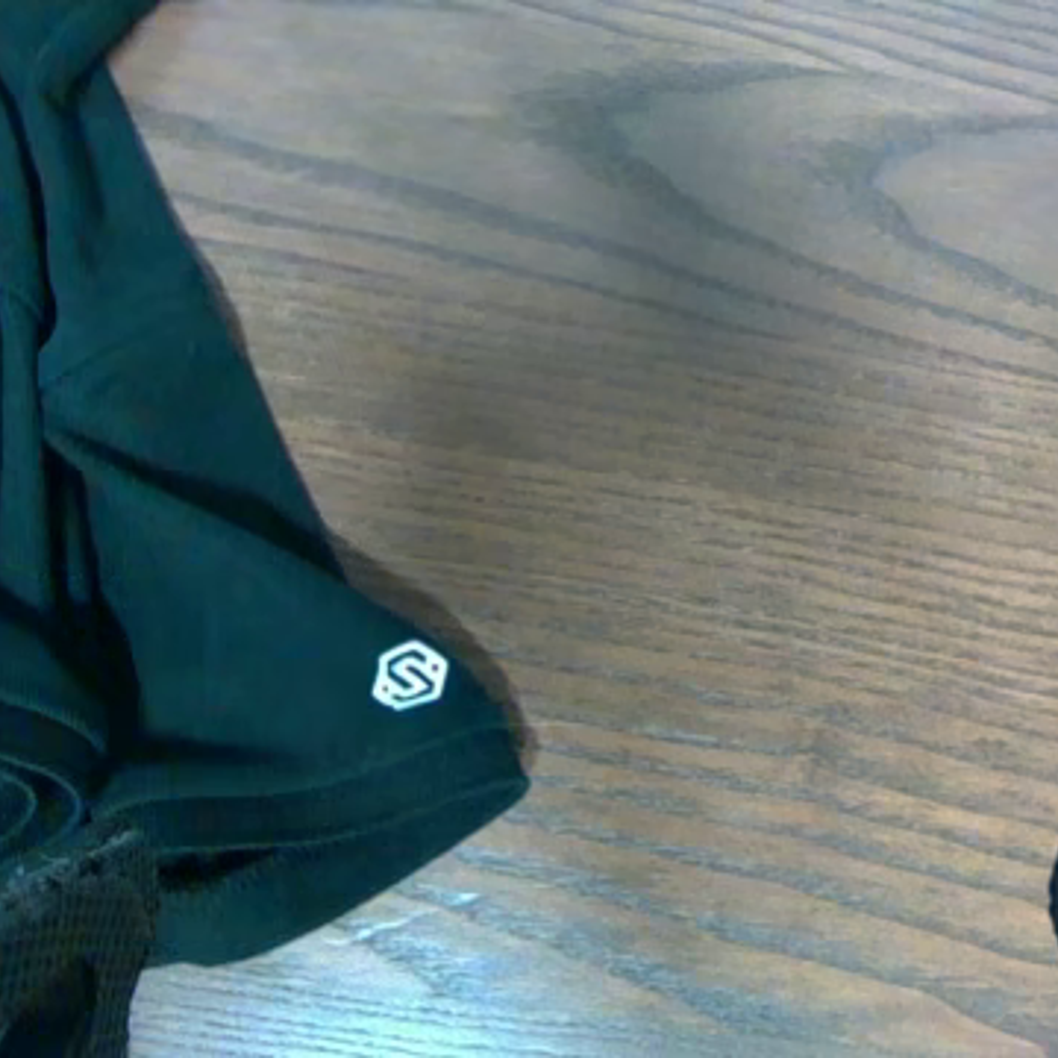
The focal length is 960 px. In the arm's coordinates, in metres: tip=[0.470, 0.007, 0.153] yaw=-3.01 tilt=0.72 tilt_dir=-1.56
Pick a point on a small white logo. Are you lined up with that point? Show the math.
Small white logo: pixel (409, 680)
Going straight down, the gripper lands at: (541, 817)
Error right in the image ≈ -0.034 m
Error up in the image ≈ 0.034 m
Image right, in the arm's axes = (cos(yaw), sin(yaw)) = (cos(-3.01), sin(-3.01)) = (-0.991, -0.131)
Image up, in the arm's axes = (-sin(yaw), cos(yaw)) = (0.131, -0.991)
Move = error right × image right + error up × image up = -0.034 × (-0.991, -0.131) + 0.034 × (0.131, -0.991) = (0.038, -0.029) m
New position = tip + move = (0.470, 0.007) + (0.038, -0.029) = (0.508, -0.022) m
Length of the move = √(0.038² + (-0.029)²) = 0.048 m
Lined up (within 0.02 m)? 0.048 ≥ 0.02, so no
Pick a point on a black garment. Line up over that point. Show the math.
Black garment: pixel (24, 636)
Going straight down, the gripper lands at: (541, 817)
Error right in the image ≈ -0.122 m
Error up in the image ≈ 0.040 m
Image right, in the arm's axes = (cos(yaw), sin(yaw)) = (cos(-3.01), sin(-3.01)) = (-0.991, -0.131)
Image up, in the arm's axes = (-sin(yaw), cos(yaw)) = (0.131, -0.991)
Move = error right × image right + error up × image up = -0.122 × (-0.991, -0.131) + 0.040 × (0.131, -0.991) = (0.126, -0.024) m
New position = tip + move = (0.470, 0.007) + (0.126, -0.024) = (0.596, -0.017) m
Length of the move = √(0.126² + (-0.024)²) = 0.128 m
Lined up before the move (within 0.02 m)? 0.128 ≥ 0.02, so no
